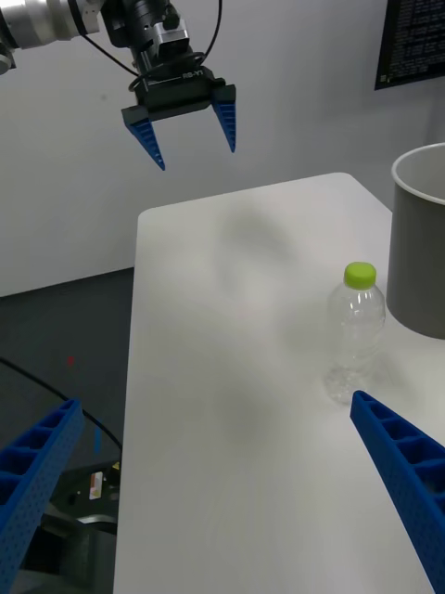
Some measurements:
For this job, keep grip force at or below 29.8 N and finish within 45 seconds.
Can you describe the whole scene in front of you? A white table with rounded corners stands near a pale wall, with a clear bottle with a green cap and a gray round container on its right side. Another robot arm with blue fingers reaches in from the upper left, and blue gripper fingers show at both lower edges. The floor is dark, and part of a dark panel with light text is on the wall.
So how far away from us is point x=332, y=560 in this picture? Reply in plain English. 0.354 metres or so.
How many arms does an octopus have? An octopus has eight arms.
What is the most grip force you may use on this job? 29.8 N
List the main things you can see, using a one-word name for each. Table, bottle, bin, gripper, arm, wall, floor, cable, poster
Estimate the true distance between the plastic bottle at pixel x=356, y=330 and point x=51, y=190. Reply in plain English. It comes to 1.429 metres.
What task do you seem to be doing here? Probably putting the bottle in the bin
